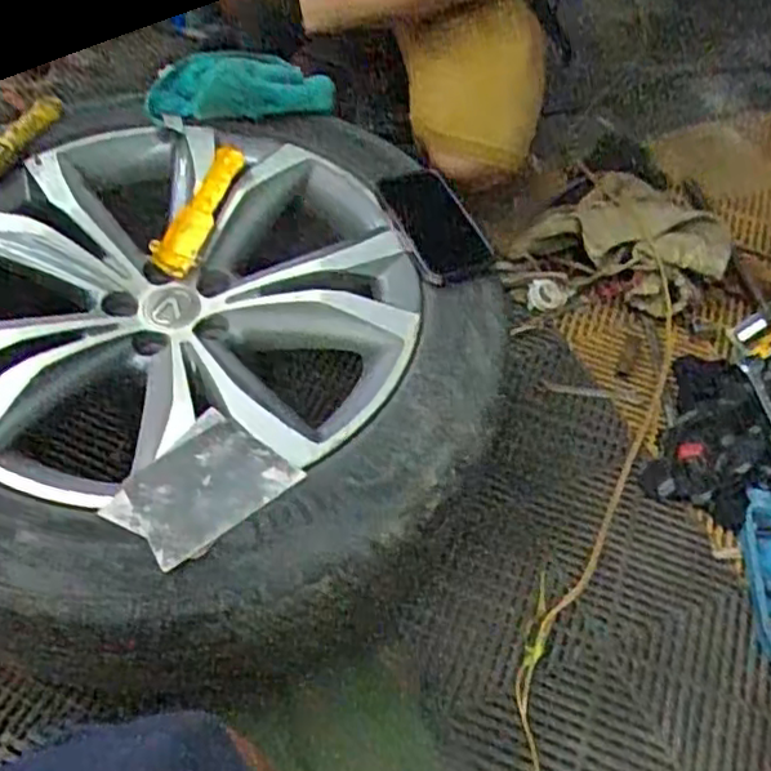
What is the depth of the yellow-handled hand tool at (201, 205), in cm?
94.1
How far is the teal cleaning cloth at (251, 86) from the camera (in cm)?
97.1
